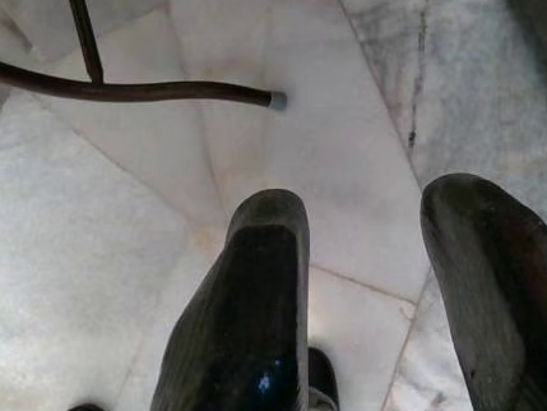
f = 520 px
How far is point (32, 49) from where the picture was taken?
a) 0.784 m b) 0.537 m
a) 0.784 m
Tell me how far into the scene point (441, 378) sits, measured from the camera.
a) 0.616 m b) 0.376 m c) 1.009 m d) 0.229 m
a) 0.616 m
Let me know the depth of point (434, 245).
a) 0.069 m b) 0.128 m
b) 0.128 m
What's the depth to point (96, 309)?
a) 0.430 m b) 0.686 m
b) 0.686 m
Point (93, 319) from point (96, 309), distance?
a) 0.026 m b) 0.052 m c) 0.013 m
c) 0.013 m
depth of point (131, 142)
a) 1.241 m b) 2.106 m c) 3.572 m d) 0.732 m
d) 0.732 m
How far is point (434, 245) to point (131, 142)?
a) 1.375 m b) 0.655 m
b) 0.655 m
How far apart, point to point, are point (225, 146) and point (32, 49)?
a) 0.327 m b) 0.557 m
a) 0.327 m
